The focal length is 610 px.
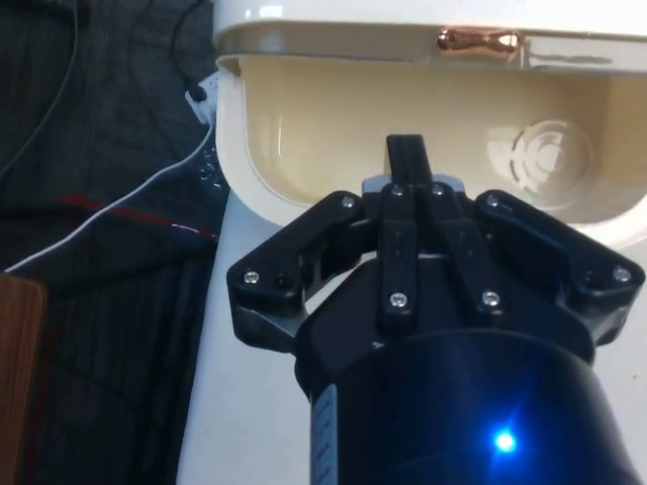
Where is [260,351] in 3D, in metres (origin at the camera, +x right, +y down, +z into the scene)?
(-0.067, 0.101, 0.631)

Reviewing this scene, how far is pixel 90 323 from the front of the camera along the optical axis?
4.947 feet

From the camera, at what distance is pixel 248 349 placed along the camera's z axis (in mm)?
633

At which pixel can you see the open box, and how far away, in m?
(455, 130), 0.583 m

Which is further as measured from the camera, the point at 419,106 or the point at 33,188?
the point at 33,188

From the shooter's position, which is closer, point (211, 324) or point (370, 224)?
point (370, 224)

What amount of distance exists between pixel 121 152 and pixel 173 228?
0.21 metres

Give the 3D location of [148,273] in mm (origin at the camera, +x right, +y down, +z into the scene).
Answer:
(-290, 33, 1008)

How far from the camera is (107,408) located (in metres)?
1.53

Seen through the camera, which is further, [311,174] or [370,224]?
[311,174]

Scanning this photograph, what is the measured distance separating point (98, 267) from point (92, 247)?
5.0cm

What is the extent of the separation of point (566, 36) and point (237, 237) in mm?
381

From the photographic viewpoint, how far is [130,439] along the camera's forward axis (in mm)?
1531

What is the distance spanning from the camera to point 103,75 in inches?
56.42

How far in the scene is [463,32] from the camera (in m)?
0.32

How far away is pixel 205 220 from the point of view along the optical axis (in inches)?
56.99

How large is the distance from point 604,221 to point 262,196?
249mm

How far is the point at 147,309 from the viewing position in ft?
4.86
